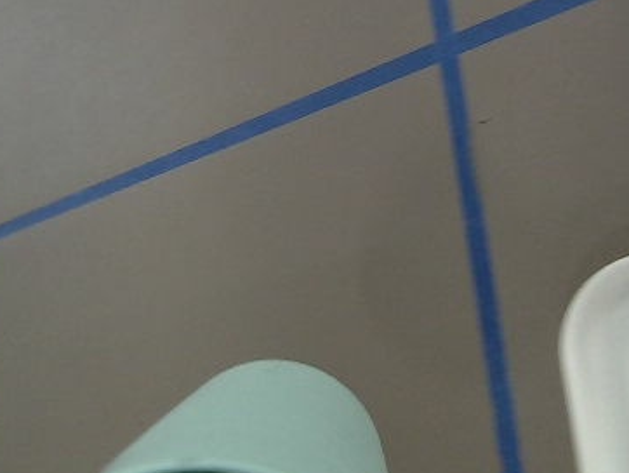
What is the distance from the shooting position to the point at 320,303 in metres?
0.386

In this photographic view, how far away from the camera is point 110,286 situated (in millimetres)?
474

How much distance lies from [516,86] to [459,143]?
0.114 ft

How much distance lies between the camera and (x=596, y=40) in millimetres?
315

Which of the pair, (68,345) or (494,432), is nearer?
(494,432)

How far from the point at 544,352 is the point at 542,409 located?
2.2cm

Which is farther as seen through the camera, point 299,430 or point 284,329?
point 284,329

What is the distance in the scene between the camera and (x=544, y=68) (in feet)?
1.072

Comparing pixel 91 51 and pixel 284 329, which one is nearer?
pixel 284 329

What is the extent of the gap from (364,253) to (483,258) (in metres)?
0.060

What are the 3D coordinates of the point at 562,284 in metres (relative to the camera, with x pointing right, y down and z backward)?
(0.099, 0.019, -0.318)

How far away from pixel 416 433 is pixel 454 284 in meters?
0.067

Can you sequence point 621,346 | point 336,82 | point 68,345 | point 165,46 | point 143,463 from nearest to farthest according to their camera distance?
1. point 143,463
2. point 621,346
3. point 336,82
4. point 165,46
5. point 68,345

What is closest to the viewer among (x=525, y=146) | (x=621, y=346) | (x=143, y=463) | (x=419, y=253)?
(x=143, y=463)

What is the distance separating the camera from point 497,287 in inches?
13.15

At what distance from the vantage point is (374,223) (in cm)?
37.1

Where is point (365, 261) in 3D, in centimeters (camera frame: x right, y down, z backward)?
(2.4, 1.2, -37.3)

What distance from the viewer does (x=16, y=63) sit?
546 millimetres

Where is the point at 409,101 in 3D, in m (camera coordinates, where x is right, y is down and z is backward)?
(0.043, -0.062, -0.364)

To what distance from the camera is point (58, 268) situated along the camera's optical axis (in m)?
0.503

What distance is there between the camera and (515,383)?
327mm

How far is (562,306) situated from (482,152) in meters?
0.073

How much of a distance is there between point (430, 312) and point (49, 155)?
0.288 m
